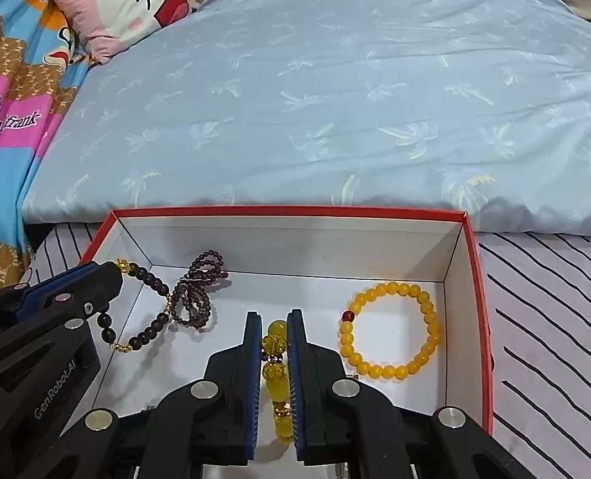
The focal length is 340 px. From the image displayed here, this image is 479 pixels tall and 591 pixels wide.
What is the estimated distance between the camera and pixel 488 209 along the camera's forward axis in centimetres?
20.7

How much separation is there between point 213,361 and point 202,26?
726 mm

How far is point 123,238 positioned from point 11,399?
0.627 feet

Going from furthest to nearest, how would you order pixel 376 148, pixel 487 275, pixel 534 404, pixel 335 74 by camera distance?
pixel 335 74
pixel 376 148
pixel 487 275
pixel 534 404

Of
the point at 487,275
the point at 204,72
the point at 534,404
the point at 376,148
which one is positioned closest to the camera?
the point at 534,404

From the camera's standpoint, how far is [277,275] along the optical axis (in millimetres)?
236

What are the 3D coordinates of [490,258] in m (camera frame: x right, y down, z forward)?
(0.137, 0.013, 0.212)

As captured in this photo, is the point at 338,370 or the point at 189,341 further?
the point at 189,341

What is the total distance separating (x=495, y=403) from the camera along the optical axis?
0.15 meters

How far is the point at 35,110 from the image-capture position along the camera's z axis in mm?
380

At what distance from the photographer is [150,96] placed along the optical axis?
1.299 feet

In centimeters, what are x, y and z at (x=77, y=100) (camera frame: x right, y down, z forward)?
(-37.7, -24.6, 47.3)

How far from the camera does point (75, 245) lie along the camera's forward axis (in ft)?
0.96

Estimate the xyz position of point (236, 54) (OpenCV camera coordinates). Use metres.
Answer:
(-0.082, -0.267, 0.436)

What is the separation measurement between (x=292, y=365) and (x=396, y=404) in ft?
0.36

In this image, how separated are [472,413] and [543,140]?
0.24 metres

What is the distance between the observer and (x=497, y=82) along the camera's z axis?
1.001 feet

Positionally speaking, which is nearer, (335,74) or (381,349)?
(381,349)

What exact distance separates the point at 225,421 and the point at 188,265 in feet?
0.63

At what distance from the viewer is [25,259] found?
30.8 centimetres

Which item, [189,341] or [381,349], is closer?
[381,349]

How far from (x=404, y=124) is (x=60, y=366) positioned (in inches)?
11.13

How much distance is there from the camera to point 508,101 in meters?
0.28
